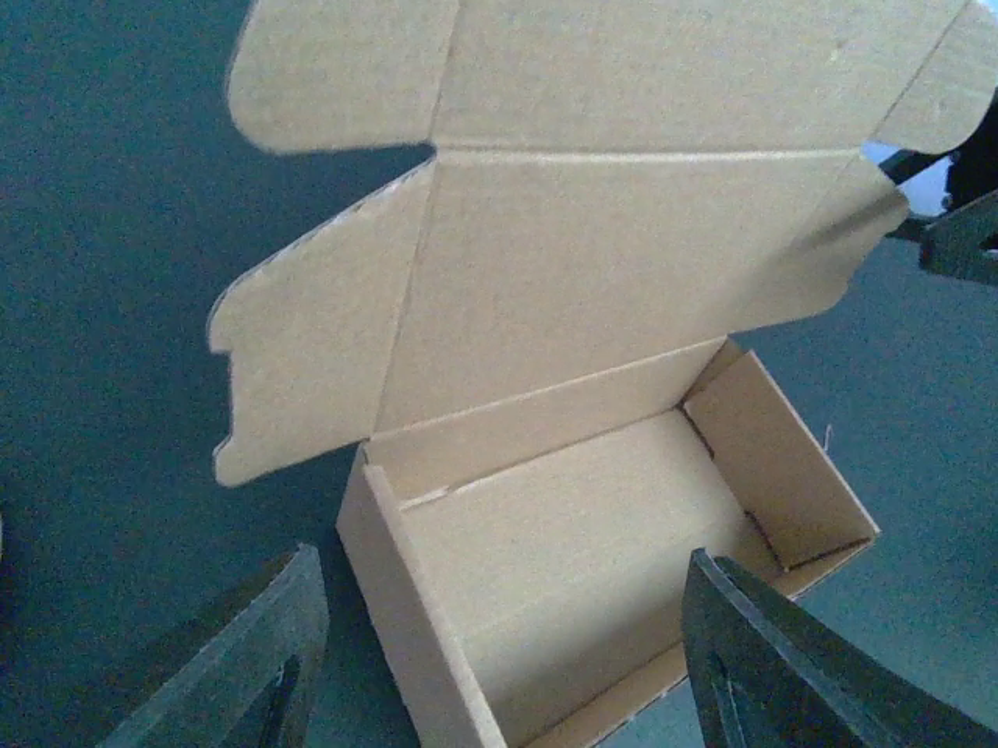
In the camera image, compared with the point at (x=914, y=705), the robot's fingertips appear higher.
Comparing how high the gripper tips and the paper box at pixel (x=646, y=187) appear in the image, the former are lower.
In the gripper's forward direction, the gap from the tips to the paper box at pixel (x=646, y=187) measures 91 millimeters.
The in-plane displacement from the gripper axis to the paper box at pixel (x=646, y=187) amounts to 36 millimeters to the right and 48 millimeters up.
